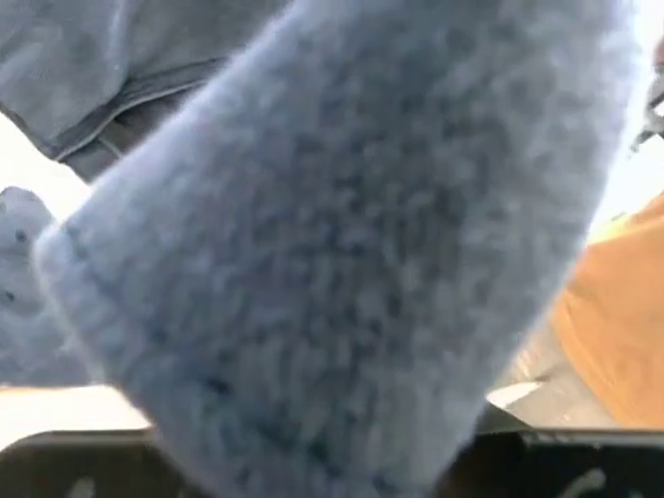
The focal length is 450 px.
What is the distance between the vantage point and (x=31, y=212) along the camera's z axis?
40.1 cm

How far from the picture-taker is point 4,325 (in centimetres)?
37.1

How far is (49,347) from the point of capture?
381 millimetres

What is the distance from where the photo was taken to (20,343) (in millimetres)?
372

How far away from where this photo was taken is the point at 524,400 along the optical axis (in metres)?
0.67

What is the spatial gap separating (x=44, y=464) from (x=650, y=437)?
49 millimetres

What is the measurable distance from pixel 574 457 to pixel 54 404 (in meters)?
0.45

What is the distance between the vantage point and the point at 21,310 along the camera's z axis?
379 mm

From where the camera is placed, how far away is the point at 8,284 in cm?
38.5

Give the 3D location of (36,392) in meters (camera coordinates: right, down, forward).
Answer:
(-0.262, 0.127, 0.375)

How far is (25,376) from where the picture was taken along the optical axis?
0.37m

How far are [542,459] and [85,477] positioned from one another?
37mm

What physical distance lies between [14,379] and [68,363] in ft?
0.14

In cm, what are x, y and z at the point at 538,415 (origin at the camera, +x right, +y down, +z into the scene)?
(29.8, 24.2, 66.5)

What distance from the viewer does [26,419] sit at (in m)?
0.36

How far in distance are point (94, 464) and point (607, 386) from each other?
2.833 feet

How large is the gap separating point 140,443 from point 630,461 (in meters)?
0.04

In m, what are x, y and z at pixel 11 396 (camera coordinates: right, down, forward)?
(-0.278, 0.128, 0.364)
